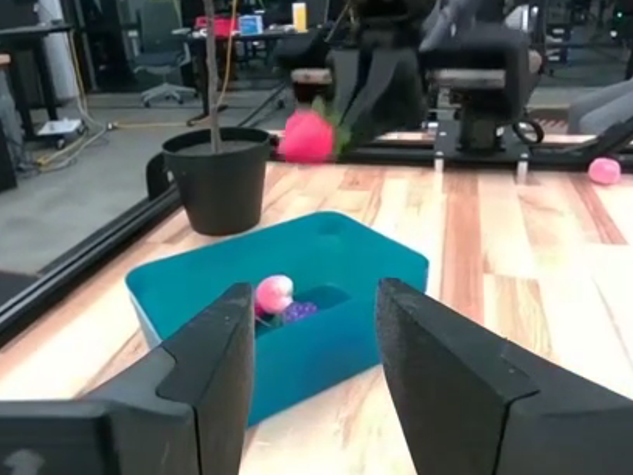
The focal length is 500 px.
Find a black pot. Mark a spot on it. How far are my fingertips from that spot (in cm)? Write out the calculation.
Where the fingertips would meet: pixel (312, 302), depth ≈ 11.0 cm
Black pot: pixel (217, 177), depth ≈ 53.0 cm
Ahead = object depth − fingertip depth = 53.0 − 11.0 = 42.0 cm
Right of the fingertips ≈ -6.0 cm
Down from the fingertips ≈ -5.8 cm
Distance = √(ahead² + right² + down²) = √(42.0² + (-6.0)² + (-5.8)²) = 42.8 cm
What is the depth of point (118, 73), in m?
5.367
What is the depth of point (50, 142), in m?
4.367
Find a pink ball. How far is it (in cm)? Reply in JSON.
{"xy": [604, 169], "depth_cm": 62.8}
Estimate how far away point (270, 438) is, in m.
0.301
